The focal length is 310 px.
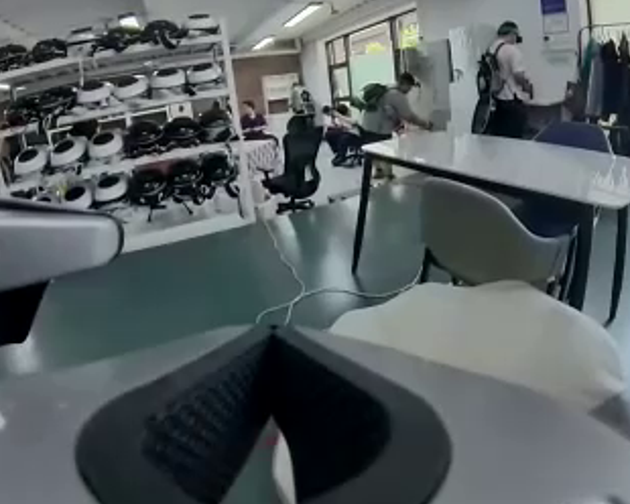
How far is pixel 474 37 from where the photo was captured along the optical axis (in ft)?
9.146

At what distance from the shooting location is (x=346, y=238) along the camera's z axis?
88.44 inches

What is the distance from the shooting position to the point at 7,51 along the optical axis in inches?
48.23

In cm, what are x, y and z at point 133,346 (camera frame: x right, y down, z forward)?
(-86.7, 50.1, 137.1)

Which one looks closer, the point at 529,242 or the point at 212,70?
the point at 529,242

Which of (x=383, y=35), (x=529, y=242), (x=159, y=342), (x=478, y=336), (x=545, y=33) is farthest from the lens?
(x=383, y=35)

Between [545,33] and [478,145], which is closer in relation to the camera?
[478,145]

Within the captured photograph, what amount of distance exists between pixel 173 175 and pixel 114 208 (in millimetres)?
543

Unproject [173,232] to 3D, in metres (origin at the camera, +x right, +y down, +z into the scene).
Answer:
(-1.355, -0.147, 2.778)

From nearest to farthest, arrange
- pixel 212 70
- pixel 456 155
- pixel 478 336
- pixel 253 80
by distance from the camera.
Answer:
pixel 478 336
pixel 456 155
pixel 212 70
pixel 253 80

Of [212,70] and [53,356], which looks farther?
[212,70]

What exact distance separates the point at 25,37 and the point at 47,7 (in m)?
1.134

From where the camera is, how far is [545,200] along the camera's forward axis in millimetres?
773

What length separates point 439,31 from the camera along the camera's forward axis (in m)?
3.515

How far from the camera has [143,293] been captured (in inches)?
68.71

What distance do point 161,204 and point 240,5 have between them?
354.1 cm

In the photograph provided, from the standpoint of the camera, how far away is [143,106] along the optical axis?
1813 millimetres

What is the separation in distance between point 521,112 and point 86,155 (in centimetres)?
394.3

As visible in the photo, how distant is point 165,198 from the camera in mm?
2183

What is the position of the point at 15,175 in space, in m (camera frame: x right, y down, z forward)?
(-2.274, -0.449, 1.650)

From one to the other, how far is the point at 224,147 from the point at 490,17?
3537 millimetres

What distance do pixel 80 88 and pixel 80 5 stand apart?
6.525 ft

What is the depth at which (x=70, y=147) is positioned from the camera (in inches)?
72.02
